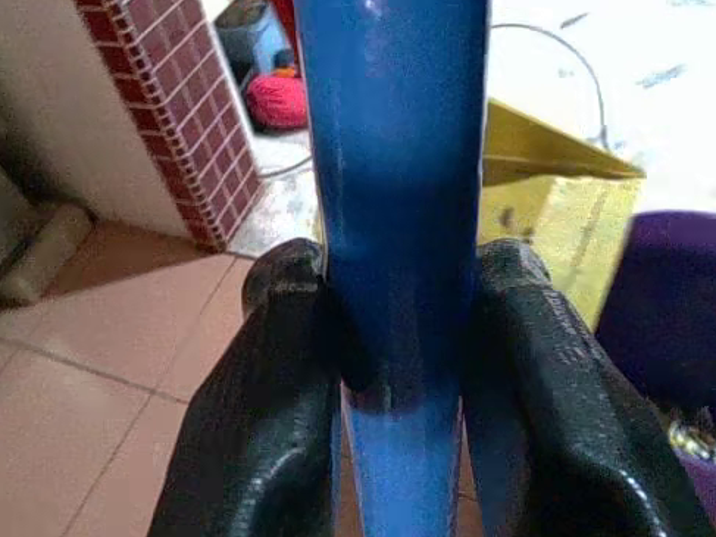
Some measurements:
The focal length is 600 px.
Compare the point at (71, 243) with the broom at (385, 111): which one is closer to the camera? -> The broom at (385, 111) is nearer.
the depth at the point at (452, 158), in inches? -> I'd say 2.6 in.
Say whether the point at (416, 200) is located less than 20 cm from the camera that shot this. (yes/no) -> yes
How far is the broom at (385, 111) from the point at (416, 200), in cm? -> Around 1.1 cm.
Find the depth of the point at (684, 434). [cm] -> 72.9 cm, roughly.
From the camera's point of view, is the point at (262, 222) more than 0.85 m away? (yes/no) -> yes
